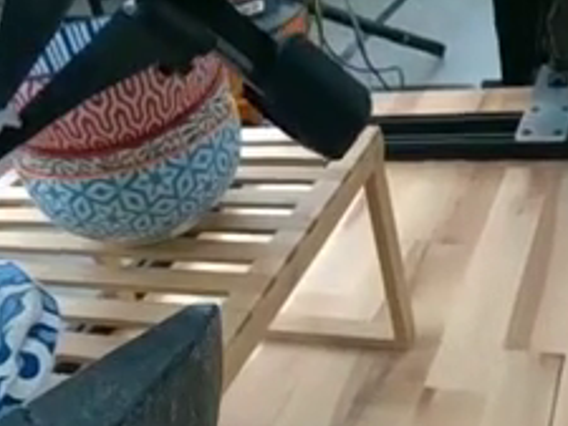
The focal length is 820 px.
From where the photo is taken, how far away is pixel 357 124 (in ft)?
0.89

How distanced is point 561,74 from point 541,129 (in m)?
0.13

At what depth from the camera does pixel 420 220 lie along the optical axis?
0.73 meters

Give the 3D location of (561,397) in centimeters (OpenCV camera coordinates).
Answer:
(17.6, 11.6, 50.5)

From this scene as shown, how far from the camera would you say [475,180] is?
772 millimetres

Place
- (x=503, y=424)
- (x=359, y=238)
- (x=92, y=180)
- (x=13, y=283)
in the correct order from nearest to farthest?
1. (x=13, y=283)
2. (x=92, y=180)
3. (x=503, y=424)
4. (x=359, y=238)

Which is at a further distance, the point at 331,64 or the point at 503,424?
the point at 503,424

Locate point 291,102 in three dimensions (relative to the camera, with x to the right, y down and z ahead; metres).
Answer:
(0.003, -0.037, 0.272)

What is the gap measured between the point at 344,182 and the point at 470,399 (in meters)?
0.17

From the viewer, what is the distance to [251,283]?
1.269 feet

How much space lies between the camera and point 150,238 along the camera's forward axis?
0.42m

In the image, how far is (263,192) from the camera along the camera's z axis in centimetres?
46.7

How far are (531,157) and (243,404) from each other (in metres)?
0.39

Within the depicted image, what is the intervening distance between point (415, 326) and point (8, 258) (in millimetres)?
281

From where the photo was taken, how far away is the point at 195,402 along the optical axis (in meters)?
0.10

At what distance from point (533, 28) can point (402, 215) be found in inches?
22.32

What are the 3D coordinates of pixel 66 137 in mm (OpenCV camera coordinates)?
(-98, -35, 382)

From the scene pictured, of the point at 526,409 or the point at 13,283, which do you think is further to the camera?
the point at 526,409

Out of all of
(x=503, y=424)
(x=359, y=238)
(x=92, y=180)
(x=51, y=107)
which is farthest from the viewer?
(x=359, y=238)

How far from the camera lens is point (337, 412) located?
0.54 metres

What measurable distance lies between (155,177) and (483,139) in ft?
1.62

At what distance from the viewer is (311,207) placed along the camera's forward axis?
441 millimetres

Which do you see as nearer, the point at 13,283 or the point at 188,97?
the point at 13,283
